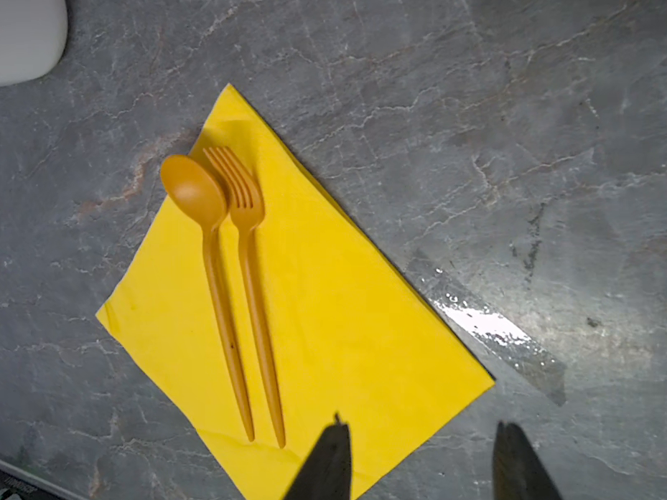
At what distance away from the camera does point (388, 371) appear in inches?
10.43

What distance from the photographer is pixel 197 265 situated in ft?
1.05

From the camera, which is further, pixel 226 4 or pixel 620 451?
pixel 226 4

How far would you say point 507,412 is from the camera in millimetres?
234

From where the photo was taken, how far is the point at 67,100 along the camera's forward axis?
0.34 m

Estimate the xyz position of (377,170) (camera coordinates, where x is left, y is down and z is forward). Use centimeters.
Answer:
(-2.2, -3.7, 23.2)

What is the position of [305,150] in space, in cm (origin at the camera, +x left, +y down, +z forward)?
(1.3, -4.9, 25.1)

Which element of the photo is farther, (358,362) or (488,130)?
(358,362)

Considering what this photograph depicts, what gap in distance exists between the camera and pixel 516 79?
0.18 m

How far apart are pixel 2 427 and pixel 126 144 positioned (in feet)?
1.15

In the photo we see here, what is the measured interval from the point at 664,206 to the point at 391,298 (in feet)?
0.43

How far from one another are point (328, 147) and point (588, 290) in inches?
5.38

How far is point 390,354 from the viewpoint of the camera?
26.0cm

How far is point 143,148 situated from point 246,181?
86 millimetres

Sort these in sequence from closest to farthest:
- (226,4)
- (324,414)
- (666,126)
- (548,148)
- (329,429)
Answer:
(329,429), (666,126), (548,148), (226,4), (324,414)

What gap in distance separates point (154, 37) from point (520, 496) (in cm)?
28.9

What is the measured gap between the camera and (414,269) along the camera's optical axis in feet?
0.78

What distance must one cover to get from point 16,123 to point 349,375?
298mm

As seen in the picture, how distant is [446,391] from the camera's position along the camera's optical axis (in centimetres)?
24.9

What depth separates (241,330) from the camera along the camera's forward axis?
318 millimetres

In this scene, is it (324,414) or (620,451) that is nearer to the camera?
(620,451)

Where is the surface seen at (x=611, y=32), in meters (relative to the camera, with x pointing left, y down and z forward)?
(-0.103, -0.075, 0.157)

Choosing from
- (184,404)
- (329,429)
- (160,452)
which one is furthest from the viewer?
(160,452)
